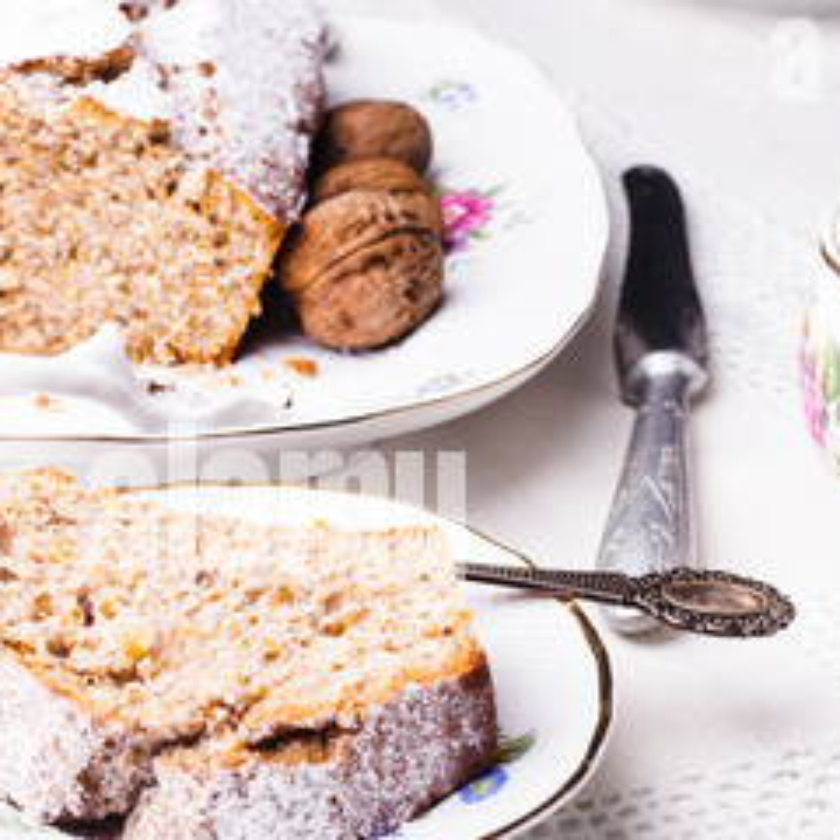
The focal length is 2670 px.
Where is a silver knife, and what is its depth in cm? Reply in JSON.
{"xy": [656, 390], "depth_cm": 68.4}
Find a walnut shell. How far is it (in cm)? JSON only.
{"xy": [365, 271], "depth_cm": 69.8}
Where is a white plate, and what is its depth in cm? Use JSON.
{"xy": [442, 838], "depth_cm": 51.3}
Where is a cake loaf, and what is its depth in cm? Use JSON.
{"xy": [187, 663], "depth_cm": 54.6}
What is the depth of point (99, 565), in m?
0.570
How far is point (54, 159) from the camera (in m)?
0.717
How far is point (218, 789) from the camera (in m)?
0.512
